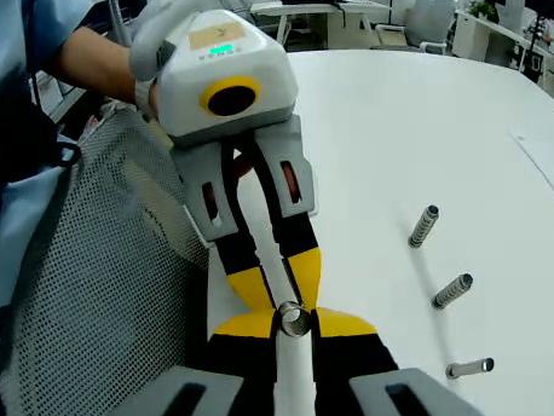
Can you estimate how far the spot at 319,197 is from the spot at 203,21, in millimetres?
244 millimeters or so.
Say whether the spot at 261,3 sits closer to the lens than the spot at 115,369 does. Yes or no?
No
Distance from the spot at 259,119 to the spot at 153,132, in millimetres?
Looks like 195 millimeters.
